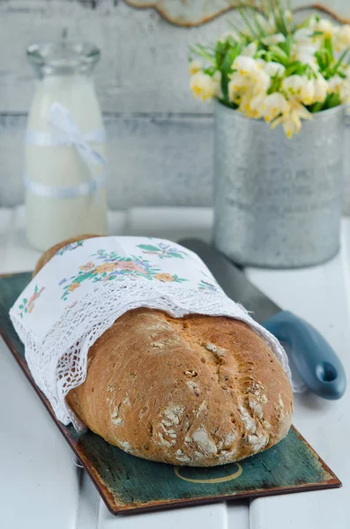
Which is nearer to us in this shot, the galvanized metal vase @ (278, 189) or the loaf of bread @ (182, 387)?
[1] the loaf of bread
[2] the galvanized metal vase
=> [1]
Tell me if the galvanized metal vase @ (278, 189) would slide into a 0.06 m opening without touching the sides.
[1] No
[2] Yes
=> [1]
Sanity check: how long is the glass milk bottle @ (64, 145) really?
[1] 0.18 m
[2] 0.11 m
=> [1]
For the log: distance between the knife @ (279, 325) and the galvanized metal vase @ (278, 189)?
[1] 0.31 m
[2] 0.48 m
[3] 0.76 m
[4] 0.19 m
=> [4]
For my lab report, what is the width of the loaf of bread @ (182, 387)?
[1] 0.07 m
[2] 0.05 m
[3] 0.10 m
[4] 0.14 m
=> [4]
narrower than 0.2 m, the glass milk bottle @ (64, 145)?
[1] No
[2] Yes
=> [2]
